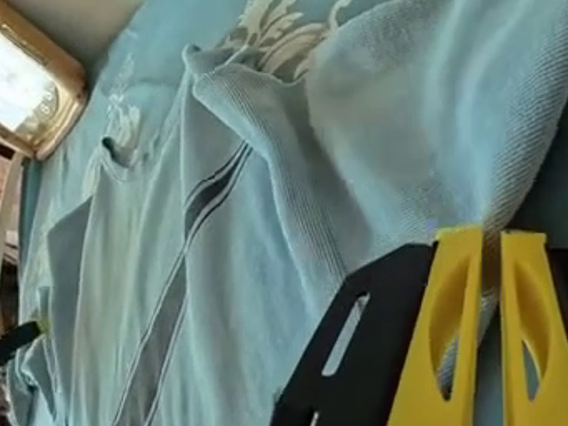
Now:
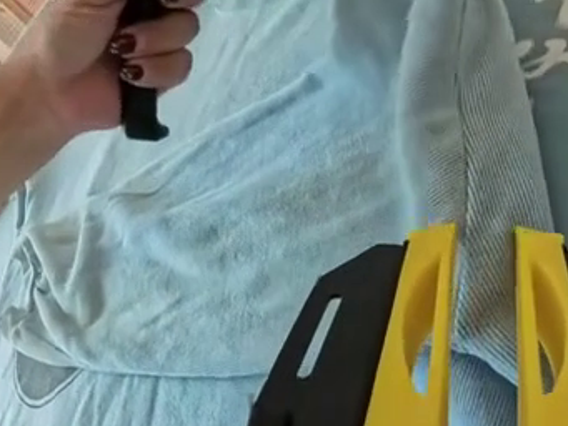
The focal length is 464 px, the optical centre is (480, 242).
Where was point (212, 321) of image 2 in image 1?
out of view
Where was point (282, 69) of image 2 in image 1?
[167, 241]
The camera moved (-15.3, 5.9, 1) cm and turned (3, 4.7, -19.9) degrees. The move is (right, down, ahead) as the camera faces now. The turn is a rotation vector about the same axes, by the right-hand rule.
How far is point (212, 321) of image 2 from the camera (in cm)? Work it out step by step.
Same point in image 1: out of view, so can't triangulate
Depth: about 27.6 cm
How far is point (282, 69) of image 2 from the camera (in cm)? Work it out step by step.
Same point in image 1: (167, 241)
Lens distortion: too large to triangulate
Depth: about 36.4 cm
